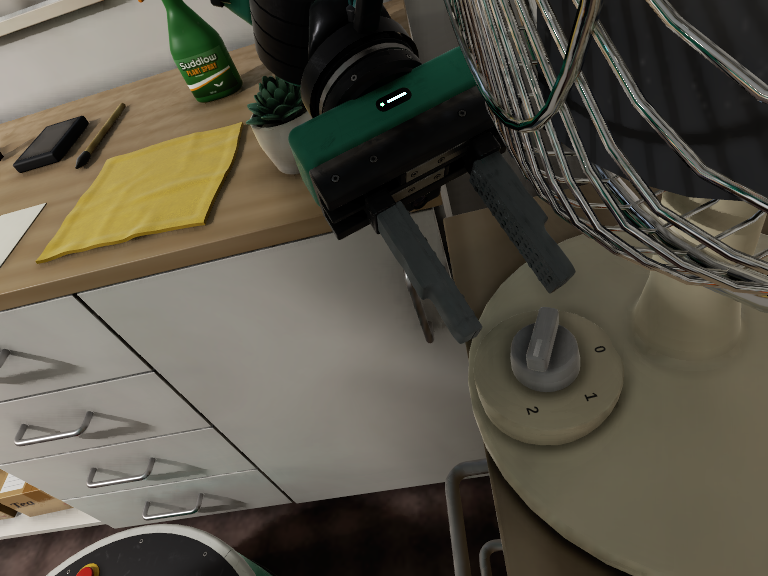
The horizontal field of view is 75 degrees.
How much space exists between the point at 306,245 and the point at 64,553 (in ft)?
3.800

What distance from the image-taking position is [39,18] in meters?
0.933

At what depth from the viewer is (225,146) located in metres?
0.679

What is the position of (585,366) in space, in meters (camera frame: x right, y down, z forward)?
(0.096, 0.037, 0.239)

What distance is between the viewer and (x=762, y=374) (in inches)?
8.48

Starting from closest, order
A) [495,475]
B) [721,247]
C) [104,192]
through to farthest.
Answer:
[721,247], [495,475], [104,192]

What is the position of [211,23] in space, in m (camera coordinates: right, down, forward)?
(-0.331, -0.507, 0.967)

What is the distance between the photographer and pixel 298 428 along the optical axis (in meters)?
0.832

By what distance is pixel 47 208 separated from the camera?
0.711 metres

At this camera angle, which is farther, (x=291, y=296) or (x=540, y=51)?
(x=291, y=296)

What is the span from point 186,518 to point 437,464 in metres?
0.641

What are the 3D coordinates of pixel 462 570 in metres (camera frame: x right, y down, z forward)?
(0.048, 0.173, 0.309)

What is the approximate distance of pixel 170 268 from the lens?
566 mm

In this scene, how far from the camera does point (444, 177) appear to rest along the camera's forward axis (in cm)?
28.1

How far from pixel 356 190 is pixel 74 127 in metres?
0.845

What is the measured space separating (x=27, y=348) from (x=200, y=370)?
21.8 centimetres

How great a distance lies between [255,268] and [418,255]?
0.368 meters

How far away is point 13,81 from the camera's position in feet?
3.390

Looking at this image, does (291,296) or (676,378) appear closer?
(676,378)

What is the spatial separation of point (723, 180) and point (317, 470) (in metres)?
0.971

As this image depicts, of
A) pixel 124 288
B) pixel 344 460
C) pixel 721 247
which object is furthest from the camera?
pixel 344 460

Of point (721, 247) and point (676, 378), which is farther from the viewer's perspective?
point (676, 378)

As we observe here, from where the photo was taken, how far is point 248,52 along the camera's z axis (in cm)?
93.7
